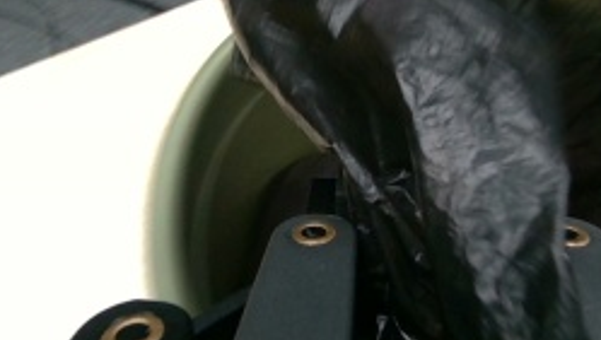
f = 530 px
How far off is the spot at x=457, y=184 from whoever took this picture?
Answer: 2.8 inches
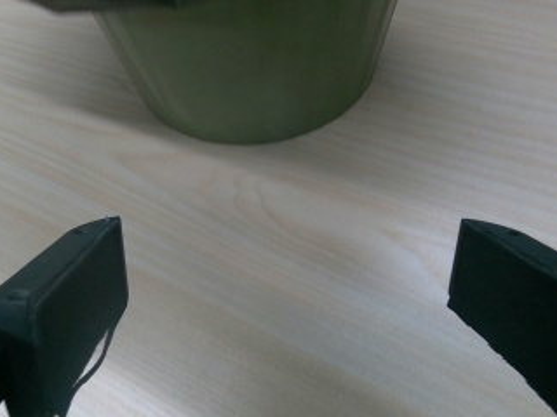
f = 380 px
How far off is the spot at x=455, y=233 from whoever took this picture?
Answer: 7.4 inches
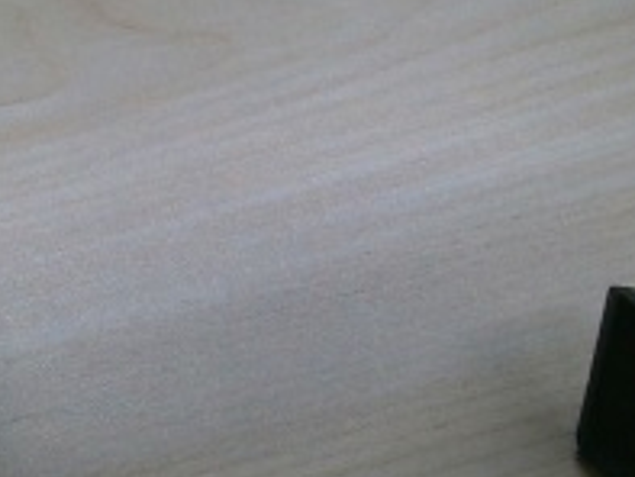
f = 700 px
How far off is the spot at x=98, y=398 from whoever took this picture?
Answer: 5.0 inches
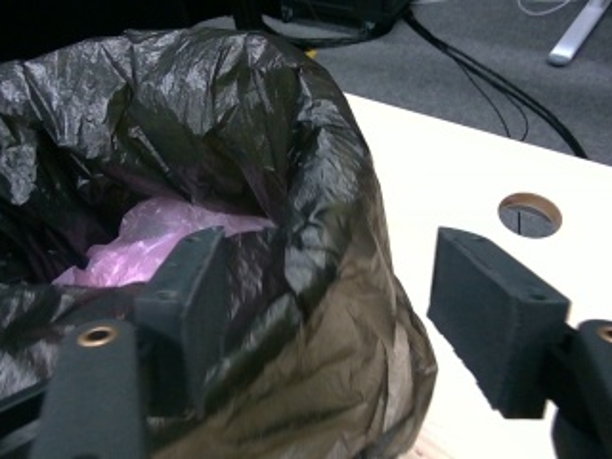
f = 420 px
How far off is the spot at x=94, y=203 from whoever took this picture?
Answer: 9.2 inches
